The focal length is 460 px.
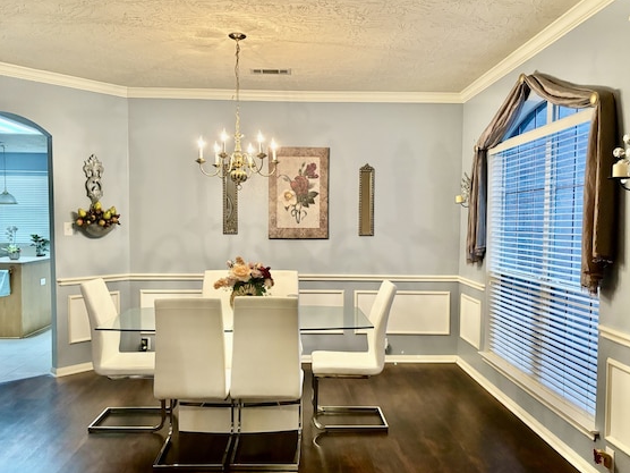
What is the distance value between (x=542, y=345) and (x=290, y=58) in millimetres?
2837

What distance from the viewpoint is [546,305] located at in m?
3.14

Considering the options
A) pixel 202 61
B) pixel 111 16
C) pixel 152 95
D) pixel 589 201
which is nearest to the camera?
pixel 589 201

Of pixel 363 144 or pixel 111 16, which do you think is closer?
pixel 111 16

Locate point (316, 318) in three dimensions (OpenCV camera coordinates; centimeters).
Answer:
(1, 58, 324)

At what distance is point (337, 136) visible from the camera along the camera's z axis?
186 inches

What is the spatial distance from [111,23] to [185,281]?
250 centimetres

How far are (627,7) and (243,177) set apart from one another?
239cm

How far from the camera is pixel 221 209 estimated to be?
4689 millimetres

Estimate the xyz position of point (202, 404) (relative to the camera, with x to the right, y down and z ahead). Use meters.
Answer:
(-0.75, 1.11, 3.00)

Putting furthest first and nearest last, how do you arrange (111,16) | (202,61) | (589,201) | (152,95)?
(152,95) > (202,61) > (111,16) > (589,201)

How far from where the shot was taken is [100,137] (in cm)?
445

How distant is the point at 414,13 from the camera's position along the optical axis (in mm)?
2878

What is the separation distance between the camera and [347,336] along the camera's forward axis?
15.6 ft

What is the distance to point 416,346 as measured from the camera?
4.76 metres

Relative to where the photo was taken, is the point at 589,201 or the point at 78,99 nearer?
the point at 589,201

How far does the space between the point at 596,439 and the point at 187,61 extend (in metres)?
3.85

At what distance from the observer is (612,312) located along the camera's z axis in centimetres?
246

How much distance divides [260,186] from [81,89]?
1.90m

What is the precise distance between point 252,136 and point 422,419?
3059mm

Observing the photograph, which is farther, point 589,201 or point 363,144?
point 363,144

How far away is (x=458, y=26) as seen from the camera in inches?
121

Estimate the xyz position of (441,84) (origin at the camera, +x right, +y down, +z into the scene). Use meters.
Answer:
(1.19, -1.43, 4.38)
